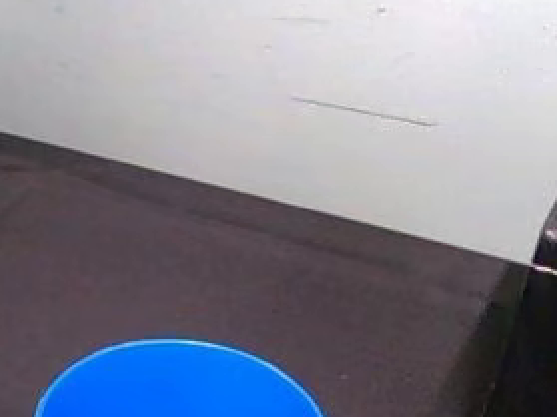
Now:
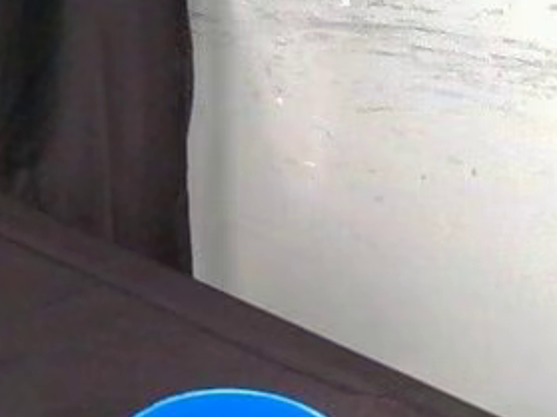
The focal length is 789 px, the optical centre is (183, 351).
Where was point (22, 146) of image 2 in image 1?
out of view
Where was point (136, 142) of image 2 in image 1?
out of view
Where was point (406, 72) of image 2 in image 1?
out of view
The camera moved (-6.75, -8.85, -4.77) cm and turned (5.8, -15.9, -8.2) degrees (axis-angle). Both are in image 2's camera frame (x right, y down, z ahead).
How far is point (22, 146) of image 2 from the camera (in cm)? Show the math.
Match in image 1: out of view, so can't triangulate
Estimated depth ≈ 90.4 cm
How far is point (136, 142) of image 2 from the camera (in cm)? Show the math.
Match in image 1: out of view, so can't triangulate
Estimated depth ≈ 89.5 cm
